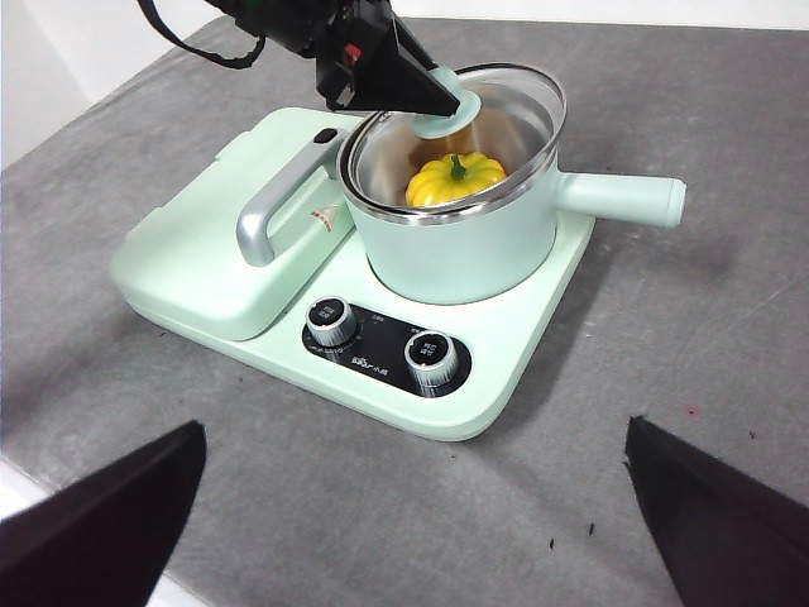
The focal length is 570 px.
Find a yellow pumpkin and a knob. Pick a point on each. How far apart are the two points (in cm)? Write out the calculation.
Yellow pumpkin: pixel (450, 177), depth: about 43.4 cm
Knob: pixel (330, 319), depth: about 40.8 cm
Difference across the image: about 13.8 cm
Depth difference = 43.4 - 40.8 = 2.6 cm
Straight-line distance = sqrt(difference across the image^2 + depth difference^2) = sqrt(13.8^2 + 2.6^2) = 14.0 cm
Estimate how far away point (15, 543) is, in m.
0.076
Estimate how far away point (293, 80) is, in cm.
82.8
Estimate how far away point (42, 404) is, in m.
0.509
